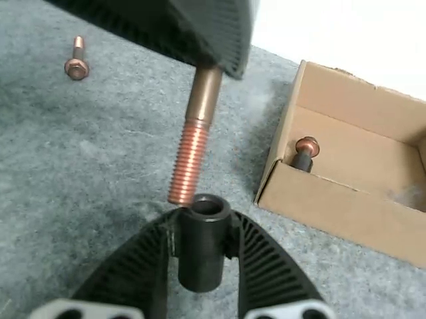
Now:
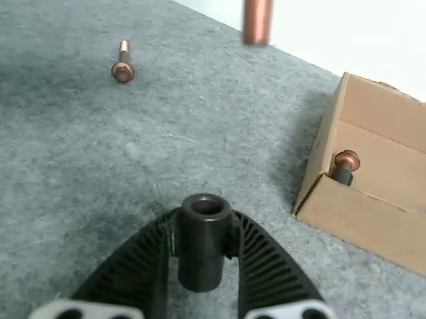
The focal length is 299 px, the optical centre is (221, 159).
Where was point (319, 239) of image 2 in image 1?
[281, 225]
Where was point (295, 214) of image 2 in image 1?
[257, 202]
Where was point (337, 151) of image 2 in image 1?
[298, 138]
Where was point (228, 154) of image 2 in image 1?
hidden
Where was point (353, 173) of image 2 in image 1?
[312, 159]
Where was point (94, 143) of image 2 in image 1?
[47, 143]
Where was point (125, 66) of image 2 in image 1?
[79, 63]
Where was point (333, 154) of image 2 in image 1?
[294, 141]
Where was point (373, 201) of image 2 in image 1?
[327, 183]
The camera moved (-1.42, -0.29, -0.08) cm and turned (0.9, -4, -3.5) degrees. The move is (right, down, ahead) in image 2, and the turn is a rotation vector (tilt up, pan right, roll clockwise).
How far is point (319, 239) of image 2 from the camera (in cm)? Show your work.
Same point in image 1: (281, 225)
Lens distortion: small
Without the rotation = (281, 225) rotated by (-0.9, 4, 3.5) degrees = (299, 235)
Shift in x = 299 - 319 = -20 px
Pixels from centre = 299 - 221 = 78 px
Depth = (focal length * move right - pixels from centre * move ahead) / shift = (299 * (-1.42) - 78 * (-0.08)) / (-20) = (-424.58 - (-6.24)) / (-20) = -418.34 / (-20) = 20.9 cm
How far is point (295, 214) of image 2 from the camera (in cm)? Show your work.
Same point in image 1: (257, 202)
Lens distortion: small
Without the rotation = (257, 202) rotated by (-0.9, 4, 3.5) degrees = (276, 210)
Shift in x = 276 - 295 = -19 px
Pixels from centre = 276 - 221 = 55 px
Depth = (focal length * move right - pixels from centre * move ahead) / shift = (299 * (-1.42) - 55 * (-0.08)) / (-19) = (-424.58 - (-4.4)) / (-19) = -420.18 / (-19) = 22.1 cm
